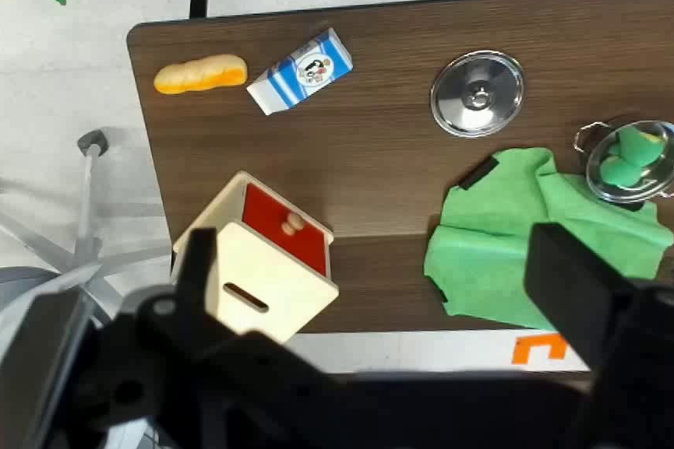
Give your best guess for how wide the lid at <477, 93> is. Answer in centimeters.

9.7 cm

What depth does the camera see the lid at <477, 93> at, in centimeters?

61.0 cm

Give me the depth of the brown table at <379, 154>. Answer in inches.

25.7 in

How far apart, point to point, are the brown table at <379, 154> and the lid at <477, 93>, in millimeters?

123 mm

